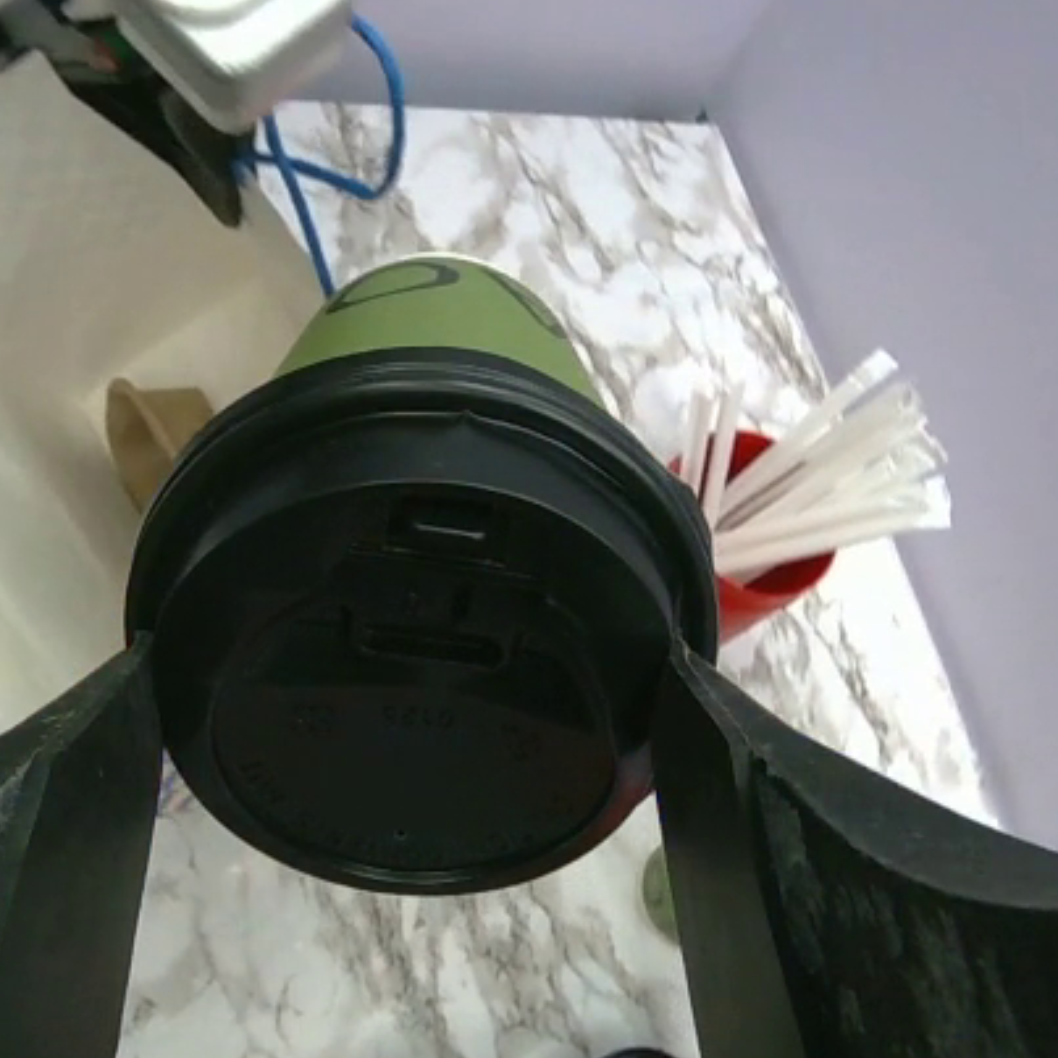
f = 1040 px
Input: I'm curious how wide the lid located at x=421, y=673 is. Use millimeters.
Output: roughly 83 millimeters
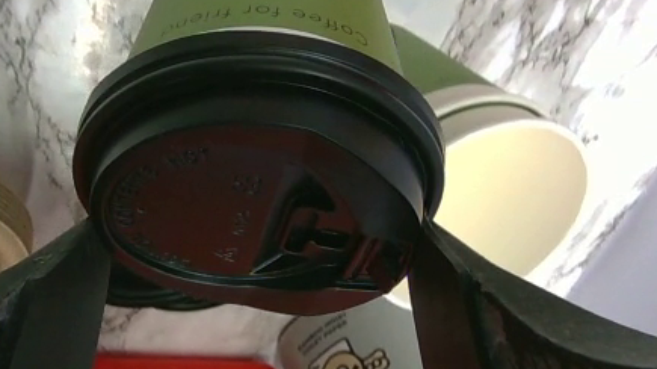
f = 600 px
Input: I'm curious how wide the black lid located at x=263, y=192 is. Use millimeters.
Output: roughly 81 millimeters
